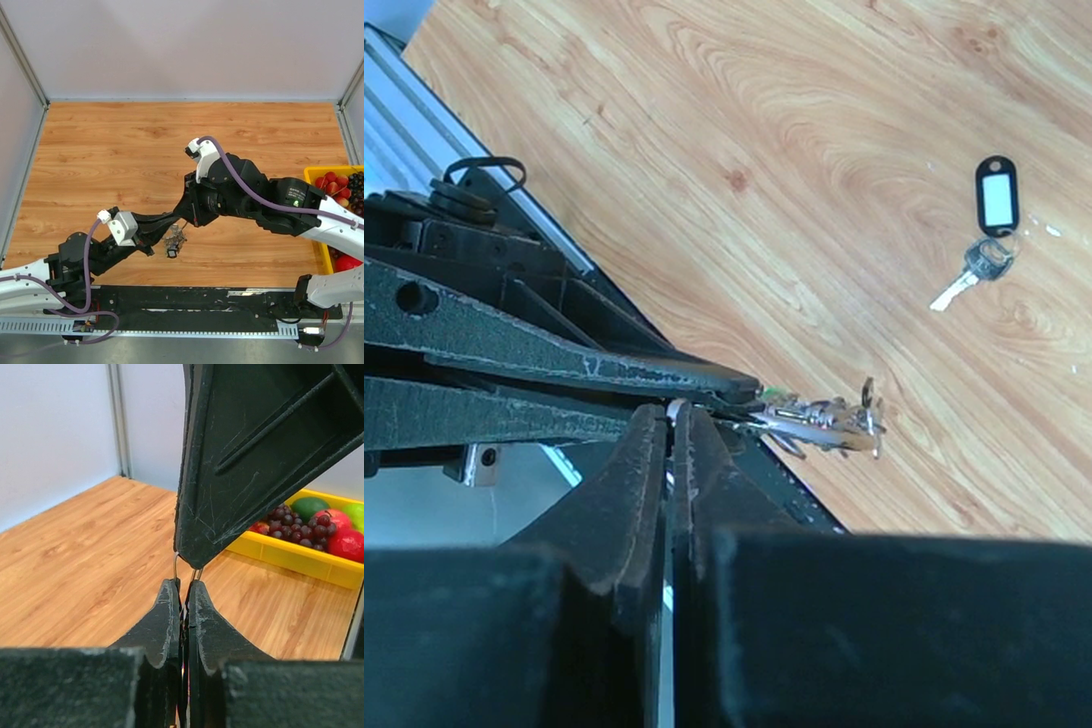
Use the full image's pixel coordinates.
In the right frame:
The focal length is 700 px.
Prompt: From the camera, how far is the black-framed white tag located at 995,200? In mm, please. Digits only.
Response: 403

Prompt: Is the gripper more to the left than the black-framed white tag located at 995,200 is?
Response: yep

